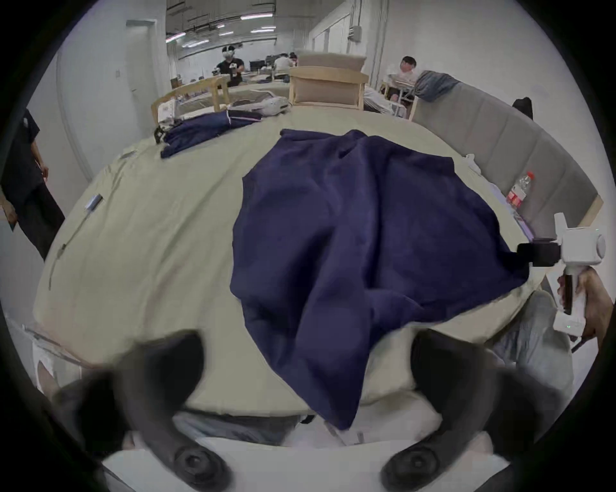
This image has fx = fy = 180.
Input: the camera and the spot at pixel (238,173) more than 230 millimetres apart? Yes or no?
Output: Yes
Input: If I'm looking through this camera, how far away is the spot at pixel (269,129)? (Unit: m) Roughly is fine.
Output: Maybe 0.53 metres.
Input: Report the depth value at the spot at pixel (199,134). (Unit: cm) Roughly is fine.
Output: I'd estimate 47 centimetres.
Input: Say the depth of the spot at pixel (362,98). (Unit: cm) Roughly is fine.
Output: That's 97 centimetres.
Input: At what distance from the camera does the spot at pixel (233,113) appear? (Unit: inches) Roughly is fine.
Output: The spot at pixel (233,113) sits about 21 inches away.
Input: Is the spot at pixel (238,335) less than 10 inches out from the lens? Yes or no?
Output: Yes
